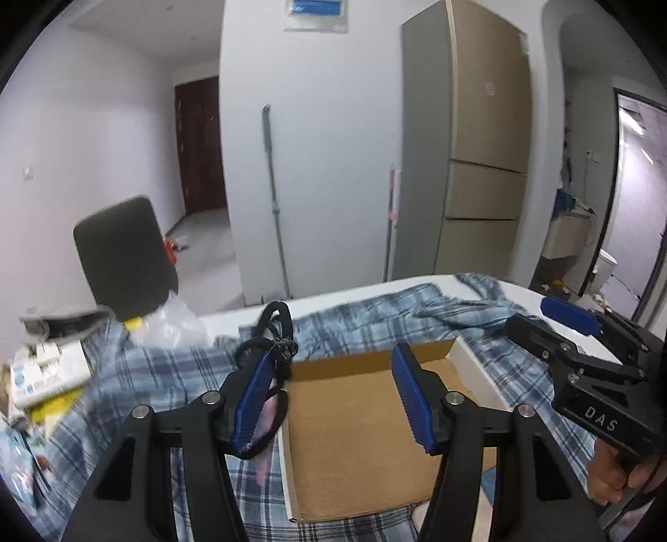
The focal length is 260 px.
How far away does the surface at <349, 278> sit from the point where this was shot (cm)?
Roughly 159.3 centimeters

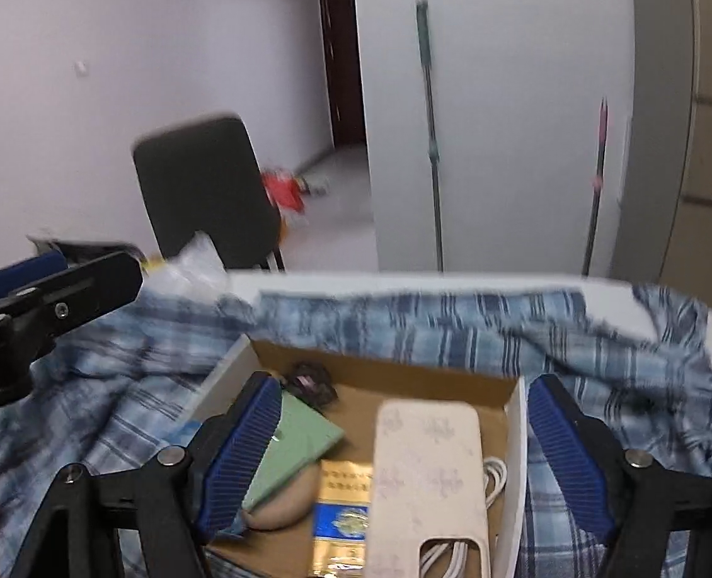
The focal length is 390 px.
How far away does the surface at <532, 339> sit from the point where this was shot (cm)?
Roughly 32.9 centimeters

